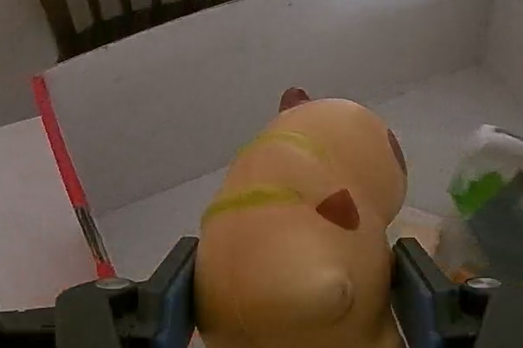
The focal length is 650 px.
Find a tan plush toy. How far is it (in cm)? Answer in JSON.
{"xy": [292, 268], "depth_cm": 11.8}
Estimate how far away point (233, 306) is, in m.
0.12
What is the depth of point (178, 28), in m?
0.30
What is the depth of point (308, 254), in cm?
11.9
